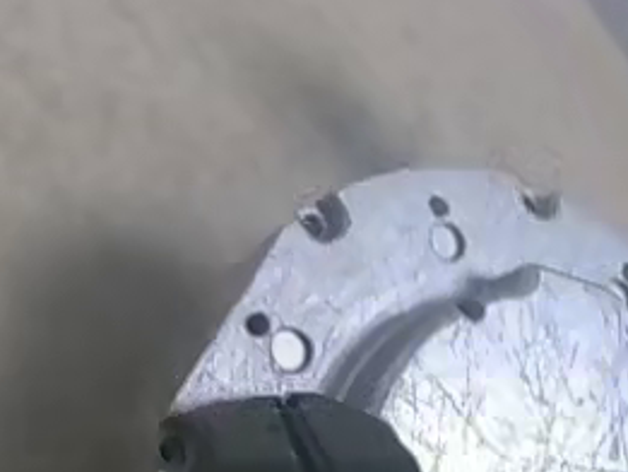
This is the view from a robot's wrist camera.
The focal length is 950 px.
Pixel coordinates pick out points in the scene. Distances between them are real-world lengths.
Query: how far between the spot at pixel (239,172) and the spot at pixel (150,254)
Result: That's roughly 41 millimeters.
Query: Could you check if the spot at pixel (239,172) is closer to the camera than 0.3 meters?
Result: Yes
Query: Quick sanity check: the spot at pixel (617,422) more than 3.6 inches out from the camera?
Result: Yes
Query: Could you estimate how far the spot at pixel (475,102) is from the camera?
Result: Close to 324 millimeters.
